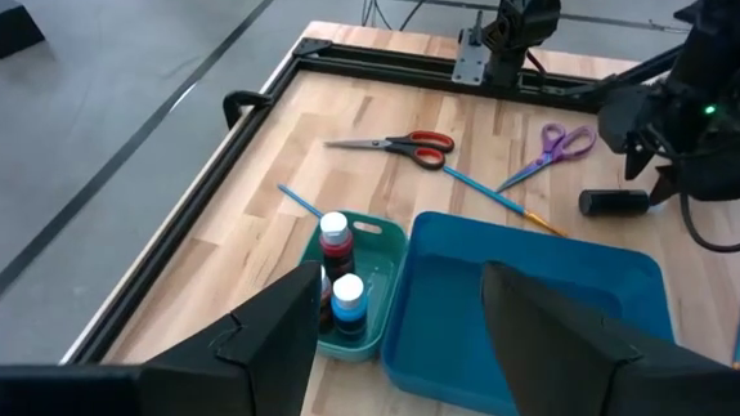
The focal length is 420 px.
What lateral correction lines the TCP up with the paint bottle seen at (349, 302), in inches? left 1.0 inches
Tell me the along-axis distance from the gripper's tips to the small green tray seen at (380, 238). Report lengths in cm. 35.1 centimetres
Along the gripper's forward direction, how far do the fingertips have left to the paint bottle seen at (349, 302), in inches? 8.6 inches
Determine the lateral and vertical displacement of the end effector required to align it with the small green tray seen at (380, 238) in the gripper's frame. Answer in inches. right 0.3 inches, down 5.9 inches
